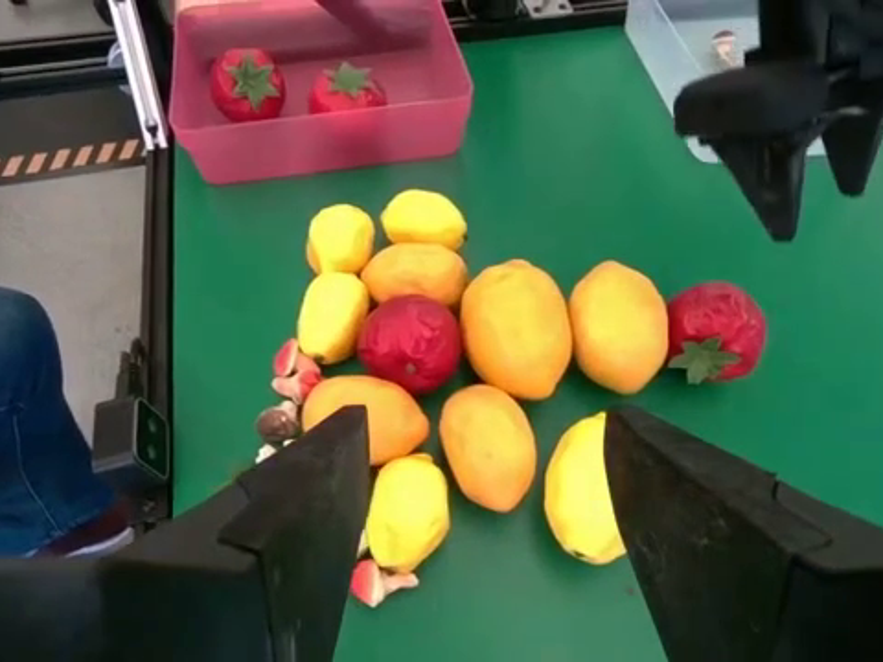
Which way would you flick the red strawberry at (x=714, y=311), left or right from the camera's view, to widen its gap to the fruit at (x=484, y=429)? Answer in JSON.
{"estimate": "right"}
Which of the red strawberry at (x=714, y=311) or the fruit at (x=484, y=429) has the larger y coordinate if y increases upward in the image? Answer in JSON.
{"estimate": "the red strawberry"}
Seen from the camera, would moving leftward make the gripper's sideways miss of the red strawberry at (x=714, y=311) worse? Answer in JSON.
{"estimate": "yes"}
